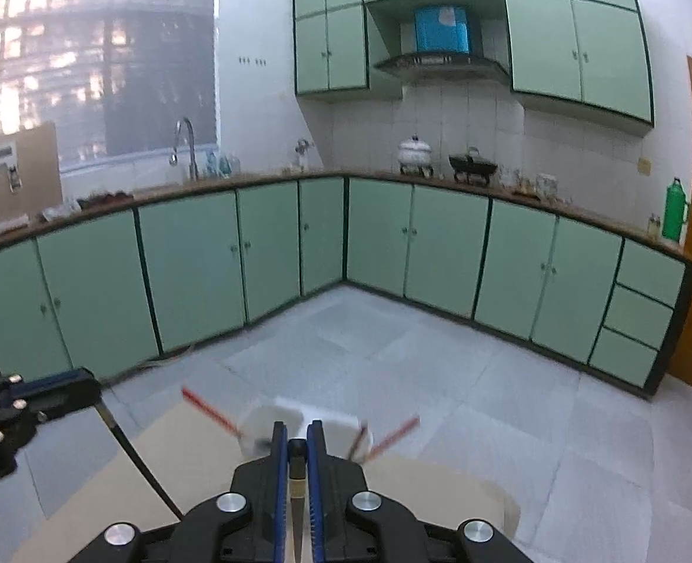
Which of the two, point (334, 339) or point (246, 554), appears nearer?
point (246, 554)

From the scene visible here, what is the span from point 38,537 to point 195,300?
4.557 ft

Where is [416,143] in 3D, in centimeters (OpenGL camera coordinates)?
(46.9, 89.2, -218.0)

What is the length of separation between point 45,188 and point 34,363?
0.73 m

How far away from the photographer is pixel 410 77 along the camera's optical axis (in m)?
2.19

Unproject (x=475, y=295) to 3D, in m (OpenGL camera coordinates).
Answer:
(0.739, -0.059, -1.974)

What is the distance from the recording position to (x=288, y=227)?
6.473 ft

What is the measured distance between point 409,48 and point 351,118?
780 millimetres

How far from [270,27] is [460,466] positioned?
283.5 cm

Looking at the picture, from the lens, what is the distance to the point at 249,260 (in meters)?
1.78

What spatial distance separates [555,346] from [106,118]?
105.44 inches

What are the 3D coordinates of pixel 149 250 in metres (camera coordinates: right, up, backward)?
(-0.809, 0.153, -1.351)

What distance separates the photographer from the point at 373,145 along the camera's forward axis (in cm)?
272.3

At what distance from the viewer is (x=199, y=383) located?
1.42 meters

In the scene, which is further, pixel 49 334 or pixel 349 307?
pixel 349 307

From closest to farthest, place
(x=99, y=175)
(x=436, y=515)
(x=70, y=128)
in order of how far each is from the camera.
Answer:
(x=436, y=515) < (x=70, y=128) < (x=99, y=175)

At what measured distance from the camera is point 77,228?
3.535 ft

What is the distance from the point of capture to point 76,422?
3.517 feet

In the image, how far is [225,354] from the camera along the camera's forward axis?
5.389 feet

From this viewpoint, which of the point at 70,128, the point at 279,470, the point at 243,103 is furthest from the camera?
the point at 243,103

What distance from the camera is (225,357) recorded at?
5.309 ft

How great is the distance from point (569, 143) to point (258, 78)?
6.759ft

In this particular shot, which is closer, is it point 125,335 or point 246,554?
point 246,554
